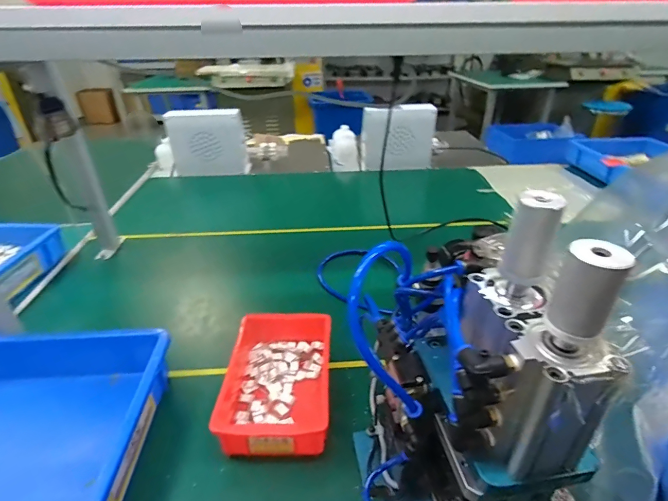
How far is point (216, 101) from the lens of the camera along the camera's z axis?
2.51 meters

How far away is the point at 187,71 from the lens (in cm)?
240.5

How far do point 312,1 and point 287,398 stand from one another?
18.69 inches

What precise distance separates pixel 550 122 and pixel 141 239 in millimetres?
2456

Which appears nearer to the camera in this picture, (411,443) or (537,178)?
(411,443)

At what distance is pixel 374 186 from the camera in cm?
124.7

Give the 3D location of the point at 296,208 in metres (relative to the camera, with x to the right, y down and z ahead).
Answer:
(-0.124, -0.139, 1.255)

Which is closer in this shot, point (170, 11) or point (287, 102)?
point (170, 11)

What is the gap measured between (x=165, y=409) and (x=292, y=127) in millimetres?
2364

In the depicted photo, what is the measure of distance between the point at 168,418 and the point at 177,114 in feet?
3.00

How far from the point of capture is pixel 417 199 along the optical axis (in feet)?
3.99

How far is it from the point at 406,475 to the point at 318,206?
98.2cm

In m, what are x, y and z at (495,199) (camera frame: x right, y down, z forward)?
(0.445, -0.140, 1.056)

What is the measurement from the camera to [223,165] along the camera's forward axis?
120.9cm

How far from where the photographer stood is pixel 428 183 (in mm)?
1198

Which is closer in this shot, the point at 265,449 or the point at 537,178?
the point at 265,449

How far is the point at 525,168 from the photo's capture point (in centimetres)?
113.2

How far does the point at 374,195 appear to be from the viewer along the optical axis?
4.113 feet

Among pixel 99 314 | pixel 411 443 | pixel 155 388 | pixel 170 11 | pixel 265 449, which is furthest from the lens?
pixel 99 314

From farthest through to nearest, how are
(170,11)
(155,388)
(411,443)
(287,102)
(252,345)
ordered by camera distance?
(287,102) → (252,345) → (155,388) → (170,11) → (411,443)

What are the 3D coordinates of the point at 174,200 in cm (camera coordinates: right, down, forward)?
(-44.0, -13.8, 105.3)

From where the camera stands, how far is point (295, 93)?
2.44 meters

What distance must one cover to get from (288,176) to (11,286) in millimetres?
774
